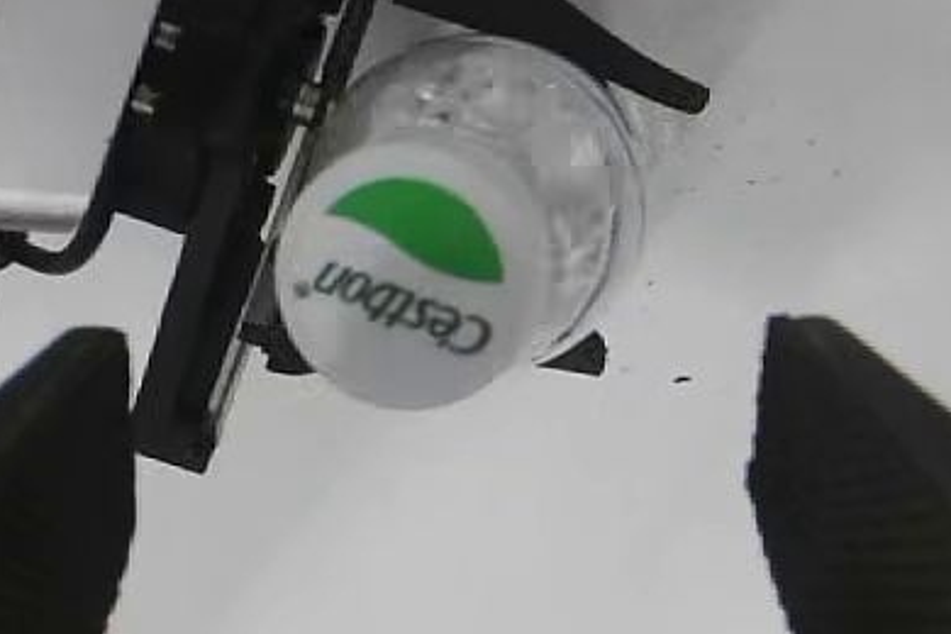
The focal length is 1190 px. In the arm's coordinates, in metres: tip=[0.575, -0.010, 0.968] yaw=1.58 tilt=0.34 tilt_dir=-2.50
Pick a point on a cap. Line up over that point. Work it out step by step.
Cap: at (396, 281)
Going straight down, the gripper lands at: (471, 364)
Error right in the picture: about -0.009 m
Error up in the picture: about 0.009 m
Picture right, in the arm's axes = (cos(yaw), sin(yaw)) = (cos(1.58), sin(1.58)) = (-0.009, 1.000)
Picture up, in the arm's axes = (-sin(yaw), cos(yaw)) = (-1.000, -0.009)
Move = error right * picture right + error up * picture up = -0.009 * (-0.009, 1.000) + 0.009 * (-1.000, -0.009) = (-0.009, -0.009) m
New position = tip + move = (0.575, -0.010) + (-0.009, -0.009) = (0.566, -0.019) m
Length of the move = sqrt((-0.009)^2 + (-0.009)^2) = 0.013 m
Lined up before moving (within 0.02 m)? 0.013 < 0.02, so yes
